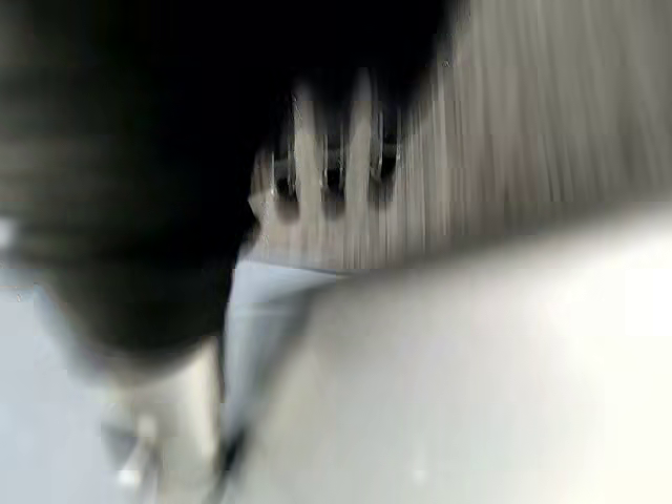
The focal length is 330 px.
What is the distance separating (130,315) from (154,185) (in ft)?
0.188

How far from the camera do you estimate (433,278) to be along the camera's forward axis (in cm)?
18.0

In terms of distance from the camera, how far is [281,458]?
0.592 ft

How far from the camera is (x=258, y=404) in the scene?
19.7 centimetres

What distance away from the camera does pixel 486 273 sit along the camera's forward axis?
0.545 feet

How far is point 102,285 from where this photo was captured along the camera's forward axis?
0.302ft

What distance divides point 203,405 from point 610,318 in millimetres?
174

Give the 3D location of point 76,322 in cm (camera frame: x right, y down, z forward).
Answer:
(-7.0, 1.6, 9.6)

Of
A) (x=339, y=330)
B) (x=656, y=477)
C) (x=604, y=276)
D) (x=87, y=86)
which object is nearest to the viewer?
(x=87, y=86)

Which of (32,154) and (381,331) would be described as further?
(381,331)

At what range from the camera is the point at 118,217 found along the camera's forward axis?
0.083 m

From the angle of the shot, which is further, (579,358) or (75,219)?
(579,358)

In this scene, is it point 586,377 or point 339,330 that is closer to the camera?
point 586,377

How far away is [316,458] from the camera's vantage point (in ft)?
0.701

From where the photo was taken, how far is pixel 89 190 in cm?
7.8

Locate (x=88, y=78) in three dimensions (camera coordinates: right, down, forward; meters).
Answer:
(-0.046, -0.038, 0.066)

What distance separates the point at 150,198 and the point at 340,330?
166 millimetres

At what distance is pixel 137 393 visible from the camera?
0.125 metres

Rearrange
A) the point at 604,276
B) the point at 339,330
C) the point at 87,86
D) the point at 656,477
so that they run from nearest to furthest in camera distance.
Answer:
the point at 87,86 → the point at 656,477 → the point at 604,276 → the point at 339,330

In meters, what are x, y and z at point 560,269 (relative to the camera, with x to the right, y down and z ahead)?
(0.109, 0.000, 0.151)

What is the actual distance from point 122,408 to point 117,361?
0.081 ft

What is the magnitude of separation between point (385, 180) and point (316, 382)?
0.372 feet

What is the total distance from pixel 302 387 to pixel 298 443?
0.049 m
